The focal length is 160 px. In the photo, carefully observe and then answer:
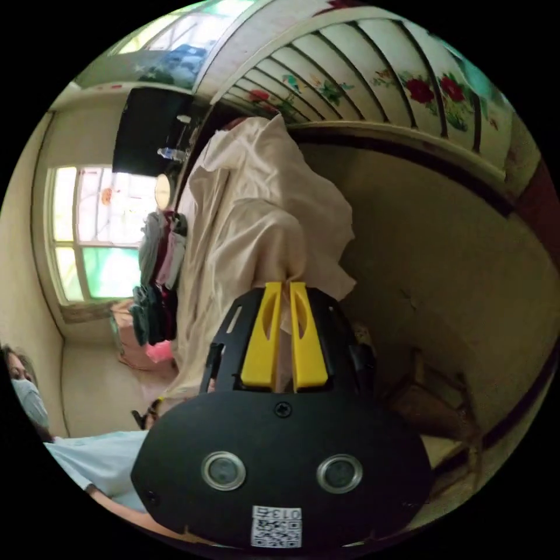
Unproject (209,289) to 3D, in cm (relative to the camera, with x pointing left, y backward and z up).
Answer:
(18.9, -40.0, -1.5)

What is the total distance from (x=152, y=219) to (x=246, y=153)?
2.041ft

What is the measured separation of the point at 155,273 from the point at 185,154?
0.97 metres

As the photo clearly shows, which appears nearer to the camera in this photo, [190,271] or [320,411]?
[320,411]

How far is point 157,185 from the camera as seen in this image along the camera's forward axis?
109.2 centimetres

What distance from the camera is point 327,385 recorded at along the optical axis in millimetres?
59

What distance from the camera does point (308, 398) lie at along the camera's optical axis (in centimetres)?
4.7

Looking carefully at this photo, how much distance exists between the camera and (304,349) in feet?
0.23

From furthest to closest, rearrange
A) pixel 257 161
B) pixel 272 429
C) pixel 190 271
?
pixel 190 271 → pixel 257 161 → pixel 272 429

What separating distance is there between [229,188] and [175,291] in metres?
0.73

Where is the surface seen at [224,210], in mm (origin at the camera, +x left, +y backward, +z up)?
(131, -338, 166)

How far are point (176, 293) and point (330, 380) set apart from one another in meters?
0.96

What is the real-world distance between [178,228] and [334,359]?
0.80 meters

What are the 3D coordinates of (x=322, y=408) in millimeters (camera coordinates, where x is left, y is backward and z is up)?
(-14, -43, -42)

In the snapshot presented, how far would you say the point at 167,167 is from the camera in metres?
1.03

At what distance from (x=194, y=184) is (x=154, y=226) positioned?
34.0 cm

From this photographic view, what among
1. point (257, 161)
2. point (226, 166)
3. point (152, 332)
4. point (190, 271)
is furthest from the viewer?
point (152, 332)

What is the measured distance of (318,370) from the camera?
0.06 metres

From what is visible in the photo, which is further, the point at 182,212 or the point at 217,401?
the point at 182,212

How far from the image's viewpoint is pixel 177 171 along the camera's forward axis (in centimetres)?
109.2

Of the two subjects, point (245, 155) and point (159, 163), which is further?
point (159, 163)

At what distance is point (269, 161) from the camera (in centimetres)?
21.1

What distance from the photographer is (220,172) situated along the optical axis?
1.052 feet
